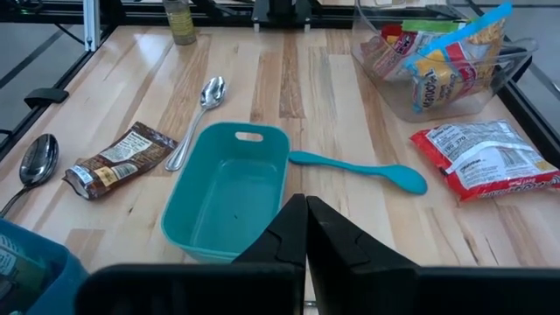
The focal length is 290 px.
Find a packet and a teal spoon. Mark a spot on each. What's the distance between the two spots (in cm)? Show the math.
Packet: at (141, 149), depth ~ 38.4 cm
Teal spoon: at (407, 178), depth ~ 34.5 cm
Gap across the image ~ 34.5 cm
Depth gap = 38.4 - 34.5 = 3.9 cm
Distance = sqrt(gap across the image**2 + depth gap**2) = sqrt(34.5**2 + 3.9**2) = 34.7 cm
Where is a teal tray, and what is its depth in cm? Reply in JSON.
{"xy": [224, 201], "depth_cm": 33.0}
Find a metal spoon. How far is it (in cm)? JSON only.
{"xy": [213, 94], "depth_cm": 44.2}
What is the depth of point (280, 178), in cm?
34.1
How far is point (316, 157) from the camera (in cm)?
37.0
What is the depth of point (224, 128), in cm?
33.6
